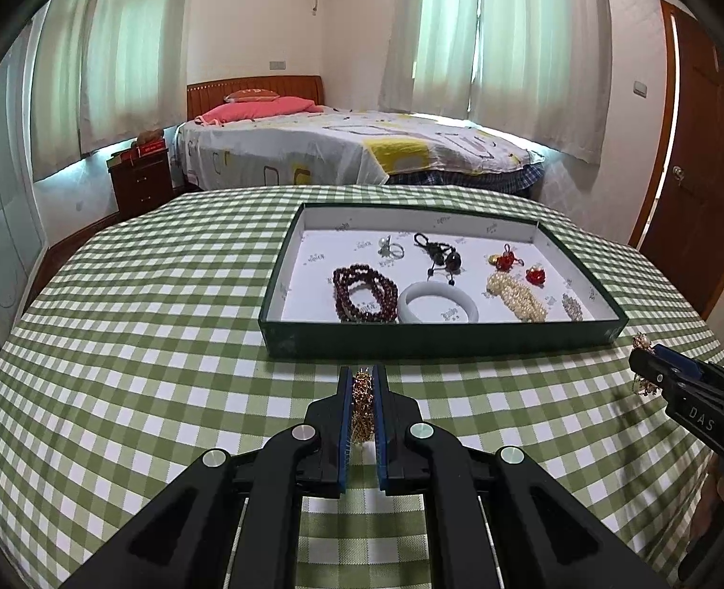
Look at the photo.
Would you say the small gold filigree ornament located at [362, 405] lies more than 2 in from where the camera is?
Yes
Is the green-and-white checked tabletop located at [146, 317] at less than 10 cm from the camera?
No
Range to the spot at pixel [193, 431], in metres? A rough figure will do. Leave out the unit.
0.14
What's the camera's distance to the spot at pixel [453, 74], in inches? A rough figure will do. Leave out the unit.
58
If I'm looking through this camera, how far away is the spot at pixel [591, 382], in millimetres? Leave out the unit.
183
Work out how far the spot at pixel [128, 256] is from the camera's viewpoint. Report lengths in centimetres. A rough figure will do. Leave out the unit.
30
